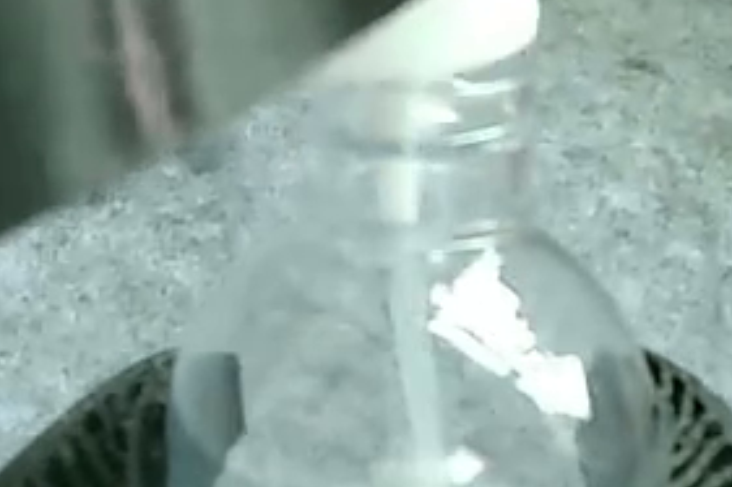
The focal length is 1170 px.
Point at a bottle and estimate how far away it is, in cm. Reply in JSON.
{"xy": [418, 436], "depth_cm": 8.7}
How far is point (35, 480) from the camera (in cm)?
9.4
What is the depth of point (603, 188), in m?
0.246
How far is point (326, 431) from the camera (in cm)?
9.0
